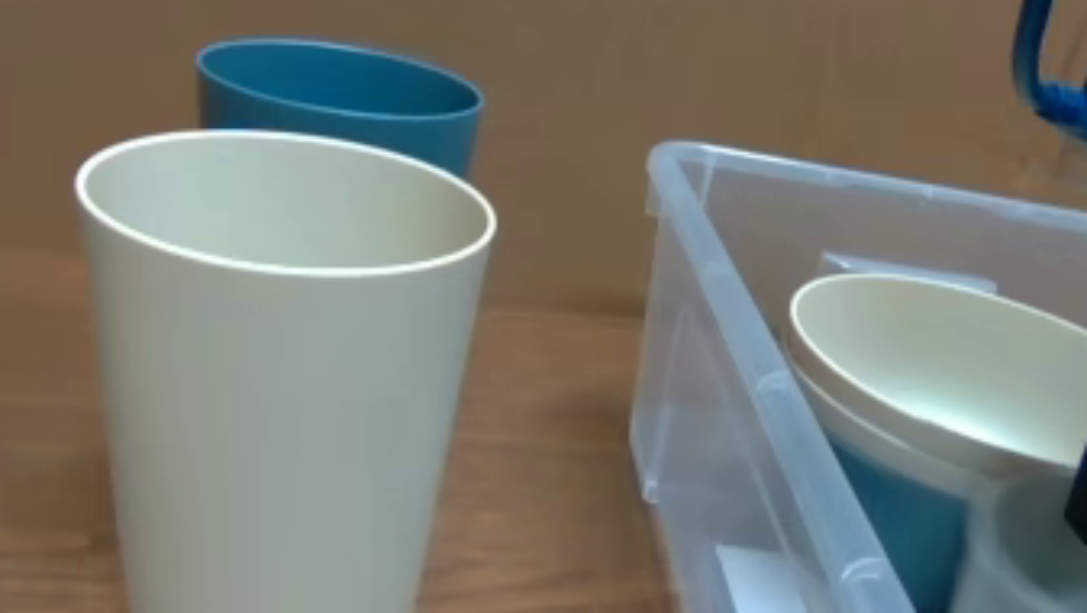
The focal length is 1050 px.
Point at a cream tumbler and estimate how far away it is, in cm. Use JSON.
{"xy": [340, 353], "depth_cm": 20.8}
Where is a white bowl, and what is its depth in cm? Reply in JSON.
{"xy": [940, 362], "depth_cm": 47.2}
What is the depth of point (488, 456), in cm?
46.9
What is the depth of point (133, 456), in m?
0.226
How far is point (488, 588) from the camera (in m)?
0.390
